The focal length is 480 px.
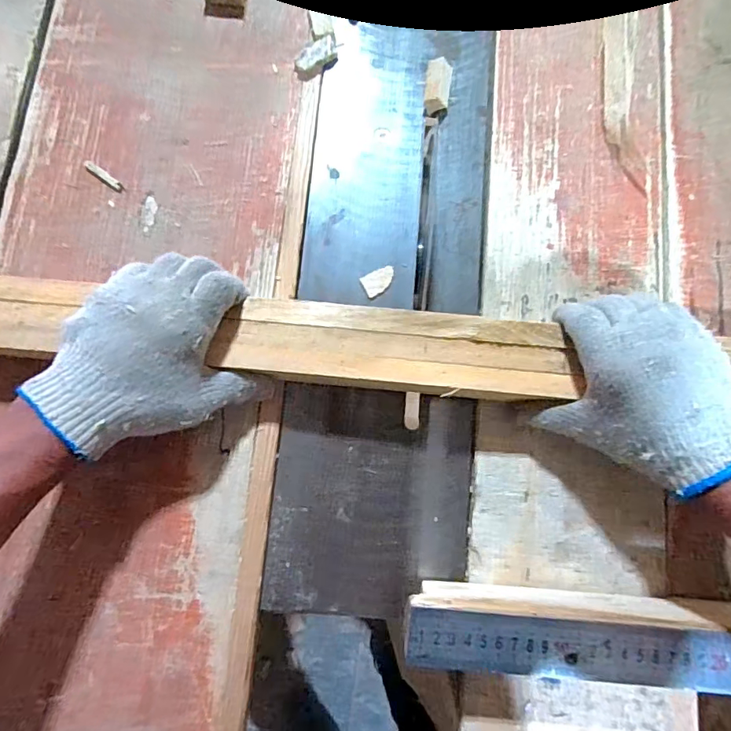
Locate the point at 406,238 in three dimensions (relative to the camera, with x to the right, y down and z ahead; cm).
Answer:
(3.5, -10.8, 41.0)

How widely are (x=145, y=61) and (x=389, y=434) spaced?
1.322 feet

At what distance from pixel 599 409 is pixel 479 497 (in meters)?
0.112

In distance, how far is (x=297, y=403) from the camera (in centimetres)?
37.8

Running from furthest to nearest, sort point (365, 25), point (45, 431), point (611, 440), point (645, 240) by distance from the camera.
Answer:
point (365, 25)
point (645, 240)
point (611, 440)
point (45, 431)

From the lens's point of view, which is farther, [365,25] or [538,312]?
[365,25]

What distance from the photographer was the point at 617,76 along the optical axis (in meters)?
0.416

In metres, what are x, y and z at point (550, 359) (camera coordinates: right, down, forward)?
(0.133, -0.004, 0.346)

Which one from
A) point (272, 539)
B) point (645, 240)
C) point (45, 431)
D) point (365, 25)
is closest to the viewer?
point (45, 431)

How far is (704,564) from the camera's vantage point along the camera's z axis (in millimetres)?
357

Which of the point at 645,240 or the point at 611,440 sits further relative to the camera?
the point at 645,240

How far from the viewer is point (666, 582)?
360mm

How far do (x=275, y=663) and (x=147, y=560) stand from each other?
881 mm

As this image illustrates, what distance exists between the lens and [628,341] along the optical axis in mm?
310

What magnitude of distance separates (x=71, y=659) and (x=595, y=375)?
0.416m

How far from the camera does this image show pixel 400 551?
36.4 centimetres

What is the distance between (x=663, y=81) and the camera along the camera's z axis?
0.429 meters

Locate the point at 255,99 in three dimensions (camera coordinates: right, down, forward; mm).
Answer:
(-98, -239, 432)

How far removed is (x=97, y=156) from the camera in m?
0.421

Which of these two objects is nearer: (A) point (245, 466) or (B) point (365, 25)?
(A) point (245, 466)

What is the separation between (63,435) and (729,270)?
20.08 inches

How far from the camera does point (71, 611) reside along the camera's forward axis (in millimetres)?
349

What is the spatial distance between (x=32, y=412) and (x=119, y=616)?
16.5 centimetres
